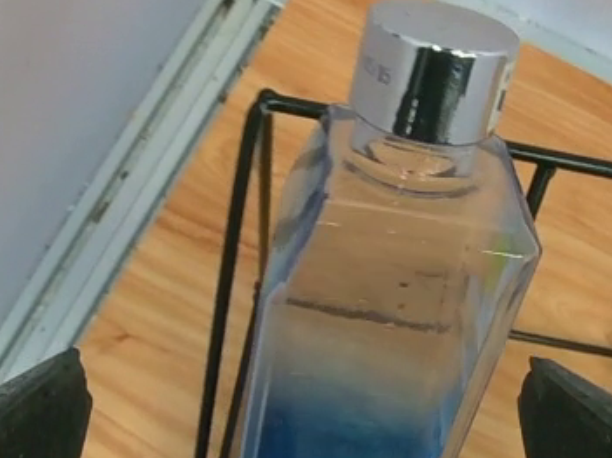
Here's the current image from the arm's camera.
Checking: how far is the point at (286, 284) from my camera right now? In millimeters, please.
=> Approximately 173 millimeters
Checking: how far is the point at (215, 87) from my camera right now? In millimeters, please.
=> Approximately 468 millimeters
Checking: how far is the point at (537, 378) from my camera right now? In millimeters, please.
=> Approximately 139 millimeters
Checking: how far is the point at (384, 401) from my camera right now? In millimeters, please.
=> Approximately 192 millimeters
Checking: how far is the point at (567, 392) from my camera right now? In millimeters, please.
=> Approximately 123 millimeters
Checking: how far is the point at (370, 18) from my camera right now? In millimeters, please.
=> Approximately 163 millimeters
